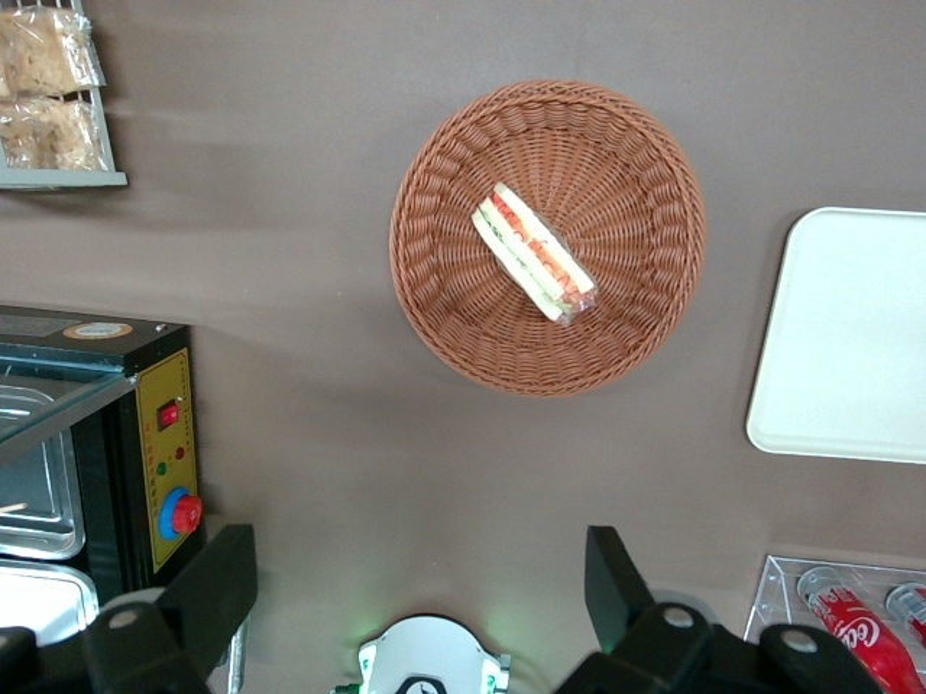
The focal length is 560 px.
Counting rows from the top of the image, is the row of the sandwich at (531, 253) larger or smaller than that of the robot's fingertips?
The row number is smaller for the sandwich at (531, 253).

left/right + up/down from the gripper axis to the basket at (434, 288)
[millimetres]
It's 19 millimetres left and 50 millimetres up.

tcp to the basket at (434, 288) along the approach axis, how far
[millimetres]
That'd be 430 millimetres.

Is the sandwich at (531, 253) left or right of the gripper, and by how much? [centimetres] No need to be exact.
7 centimetres right, roughly.

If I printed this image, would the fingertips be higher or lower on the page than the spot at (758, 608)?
The fingertips are higher in the image.

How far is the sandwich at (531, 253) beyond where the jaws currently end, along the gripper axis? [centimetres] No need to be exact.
35 centimetres ahead.

